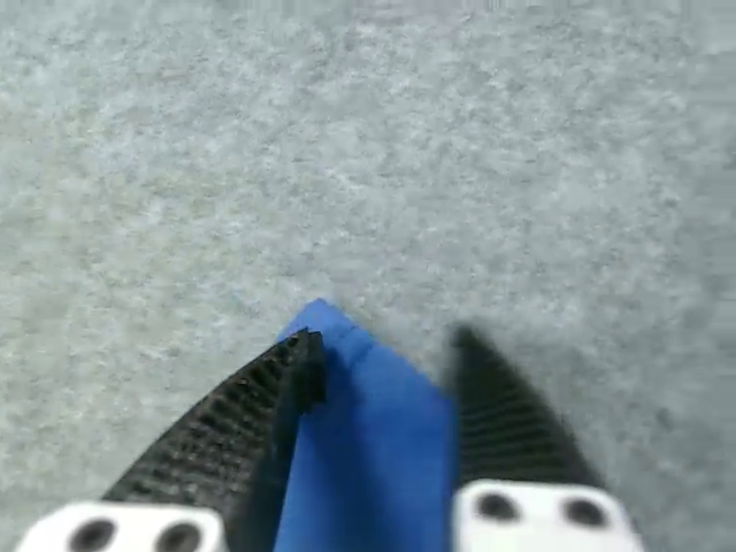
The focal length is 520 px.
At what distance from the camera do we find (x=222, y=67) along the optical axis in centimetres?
19.0

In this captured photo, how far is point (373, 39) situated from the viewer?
180mm

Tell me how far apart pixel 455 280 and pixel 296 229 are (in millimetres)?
53

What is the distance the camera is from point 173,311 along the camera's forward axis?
0.547ft

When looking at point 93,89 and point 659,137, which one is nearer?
point 659,137

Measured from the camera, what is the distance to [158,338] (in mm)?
165

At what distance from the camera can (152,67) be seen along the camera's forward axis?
196 millimetres

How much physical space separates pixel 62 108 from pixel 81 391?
0.109 m

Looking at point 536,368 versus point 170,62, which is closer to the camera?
point 536,368

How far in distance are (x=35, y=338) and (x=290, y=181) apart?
0.328 ft

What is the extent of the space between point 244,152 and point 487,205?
8.3 cm

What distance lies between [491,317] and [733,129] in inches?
3.40

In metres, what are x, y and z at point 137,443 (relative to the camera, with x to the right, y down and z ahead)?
(-0.067, 0.052, 0.156)

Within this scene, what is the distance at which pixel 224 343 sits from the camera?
0.160 meters

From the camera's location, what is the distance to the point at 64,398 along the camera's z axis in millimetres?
166

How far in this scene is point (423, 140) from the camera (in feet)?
0.542

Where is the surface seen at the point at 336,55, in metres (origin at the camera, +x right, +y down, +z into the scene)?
(-0.009, -0.074, 0.181)

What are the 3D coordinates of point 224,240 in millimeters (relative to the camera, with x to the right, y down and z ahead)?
(-45, -9, 170)

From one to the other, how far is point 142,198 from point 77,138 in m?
0.040

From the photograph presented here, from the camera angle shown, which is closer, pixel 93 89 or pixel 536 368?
pixel 536 368

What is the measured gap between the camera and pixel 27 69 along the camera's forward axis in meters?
0.210
